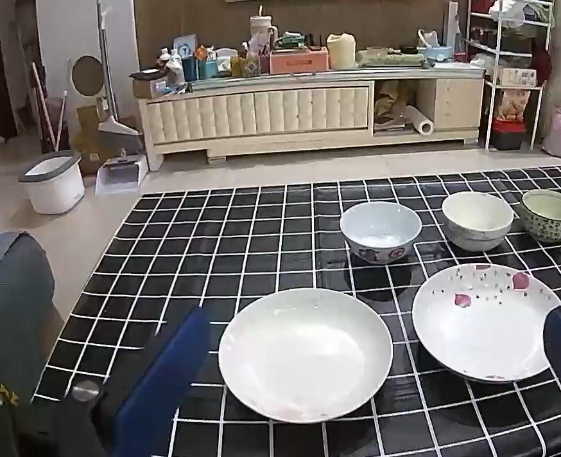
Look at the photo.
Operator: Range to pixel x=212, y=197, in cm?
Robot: 75.6 cm
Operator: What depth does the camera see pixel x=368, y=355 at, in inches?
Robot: 15.7 in
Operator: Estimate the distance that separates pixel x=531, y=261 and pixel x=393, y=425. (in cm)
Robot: 33.8 cm
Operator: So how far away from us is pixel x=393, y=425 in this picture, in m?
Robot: 0.336 m
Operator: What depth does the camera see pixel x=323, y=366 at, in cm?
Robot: 40.1 cm
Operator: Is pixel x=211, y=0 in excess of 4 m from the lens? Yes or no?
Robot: no
